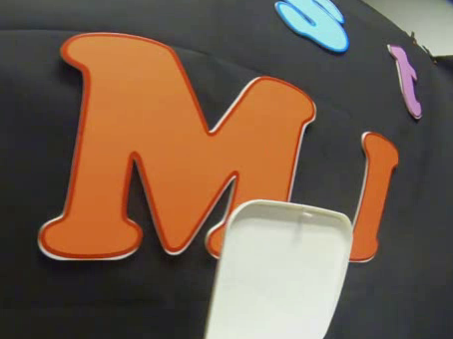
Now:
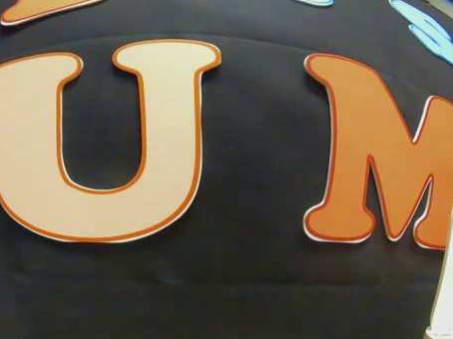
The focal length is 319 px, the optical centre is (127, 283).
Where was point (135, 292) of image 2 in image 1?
out of view
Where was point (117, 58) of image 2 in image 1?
out of view
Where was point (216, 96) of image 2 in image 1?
out of view
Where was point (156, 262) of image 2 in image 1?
out of view
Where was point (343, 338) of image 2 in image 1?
out of view
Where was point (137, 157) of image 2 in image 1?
out of view
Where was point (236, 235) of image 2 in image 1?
out of view
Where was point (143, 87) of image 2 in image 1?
out of view
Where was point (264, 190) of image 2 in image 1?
out of view
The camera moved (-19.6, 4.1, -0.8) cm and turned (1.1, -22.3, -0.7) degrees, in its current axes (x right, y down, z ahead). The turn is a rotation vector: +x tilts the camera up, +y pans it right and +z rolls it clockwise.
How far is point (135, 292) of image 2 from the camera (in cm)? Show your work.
In image 1: out of view, so can't triangulate
Depth by eye ≈ 45.4 cm
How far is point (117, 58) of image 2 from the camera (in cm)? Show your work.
In image 1: out of view, so can't triangulate
Depth by eye ≈ 30.6 cm
